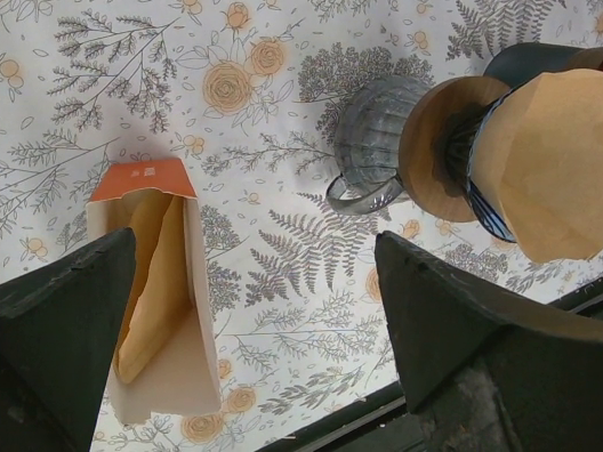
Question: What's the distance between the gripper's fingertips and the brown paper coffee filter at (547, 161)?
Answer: around 176 millimetres

